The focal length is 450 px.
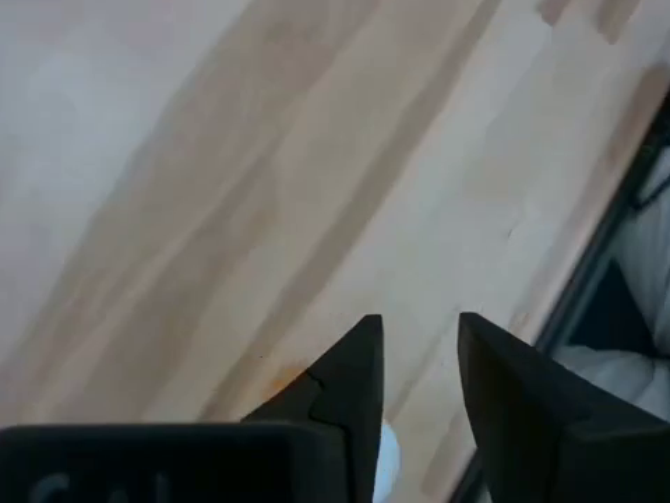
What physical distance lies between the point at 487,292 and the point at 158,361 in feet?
0.576

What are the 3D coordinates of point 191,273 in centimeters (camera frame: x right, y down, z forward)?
(-6.4, 1.0, 21.2)

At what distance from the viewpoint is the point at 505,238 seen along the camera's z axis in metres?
0.258

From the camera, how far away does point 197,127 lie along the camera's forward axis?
0.691 ft

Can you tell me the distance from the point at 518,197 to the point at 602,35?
0.124 meters

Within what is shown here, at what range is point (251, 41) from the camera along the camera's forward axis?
216 millimetres

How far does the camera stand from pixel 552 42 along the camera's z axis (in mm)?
263

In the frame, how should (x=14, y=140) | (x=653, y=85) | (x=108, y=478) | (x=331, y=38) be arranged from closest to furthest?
1. (x=108, y=478)
2. (x=14, y=140)
3. (x=331, y=38)
4. (x=653, y=85)

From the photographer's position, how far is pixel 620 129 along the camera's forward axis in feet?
0.920

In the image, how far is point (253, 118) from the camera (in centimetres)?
21.7

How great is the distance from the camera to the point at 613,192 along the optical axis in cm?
28.0

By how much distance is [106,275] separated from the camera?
0.203 m

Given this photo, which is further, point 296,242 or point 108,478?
point 296,242

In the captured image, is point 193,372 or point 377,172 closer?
point 193,372

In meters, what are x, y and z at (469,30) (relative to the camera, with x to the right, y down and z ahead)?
(0.076, -0.124, 0.248)

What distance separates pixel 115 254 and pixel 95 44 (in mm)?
89

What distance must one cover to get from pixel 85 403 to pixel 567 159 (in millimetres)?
287
